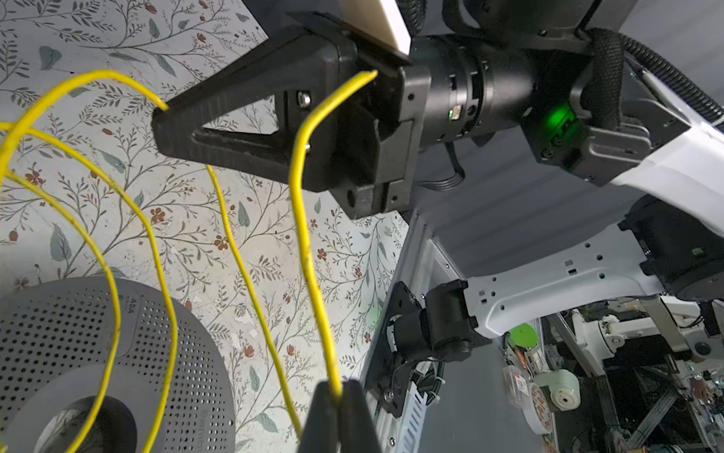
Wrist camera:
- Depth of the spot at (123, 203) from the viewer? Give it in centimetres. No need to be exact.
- 35 centimetres
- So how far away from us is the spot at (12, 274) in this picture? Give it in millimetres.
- 270 millimetres
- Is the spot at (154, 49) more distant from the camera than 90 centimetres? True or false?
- False
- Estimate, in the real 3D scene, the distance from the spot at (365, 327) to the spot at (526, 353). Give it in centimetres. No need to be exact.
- 57 centimetres
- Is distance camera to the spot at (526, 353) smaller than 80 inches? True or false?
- True
